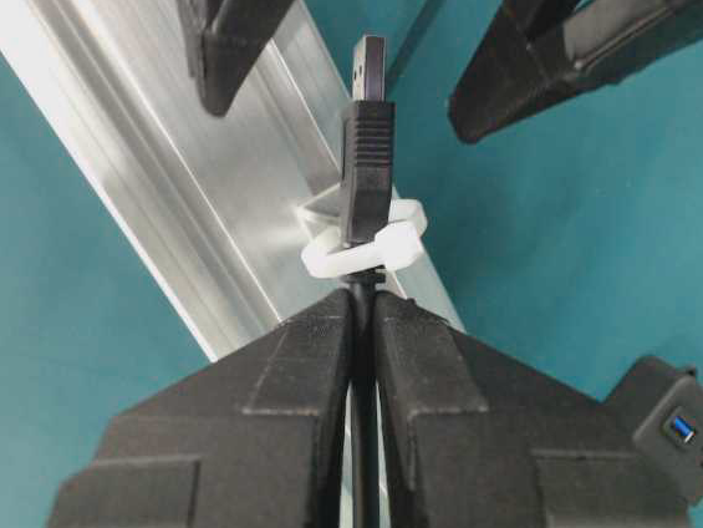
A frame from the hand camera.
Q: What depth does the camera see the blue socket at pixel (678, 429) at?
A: 261 millimetres, roughly.
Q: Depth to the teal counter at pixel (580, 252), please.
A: Around 255 millimetres.
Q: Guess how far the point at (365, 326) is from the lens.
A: 154 millimetres or so.
